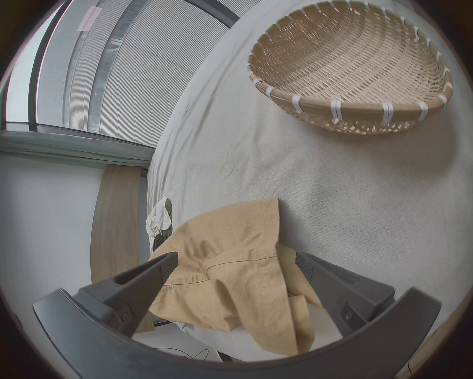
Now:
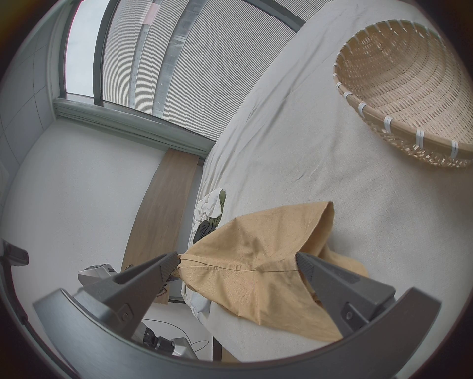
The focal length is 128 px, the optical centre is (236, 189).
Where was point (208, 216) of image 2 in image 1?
[160, 229]
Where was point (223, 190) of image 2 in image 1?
[168, 199]
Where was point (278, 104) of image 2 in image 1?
[206, 102]
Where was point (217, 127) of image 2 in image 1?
[156, 132]
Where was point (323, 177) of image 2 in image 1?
[251, 169]
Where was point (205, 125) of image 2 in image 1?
[142, 133]
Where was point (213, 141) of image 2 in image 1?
[153, 148]
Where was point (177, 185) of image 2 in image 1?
[124, 204]
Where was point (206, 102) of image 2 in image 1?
[139, 108]
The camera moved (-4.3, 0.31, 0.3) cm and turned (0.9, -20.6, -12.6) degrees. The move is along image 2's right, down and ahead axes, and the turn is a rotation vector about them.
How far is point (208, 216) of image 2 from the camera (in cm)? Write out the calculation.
Match in image 1: (160, 229)
Lens distortion: too large to triangulate
Depth ≈ 64.1 cm
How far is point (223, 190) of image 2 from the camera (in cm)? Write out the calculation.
Match in image 1: (168, 199)
Lens distortion: too large to triangulate
Depth ≈ 62.9 cm
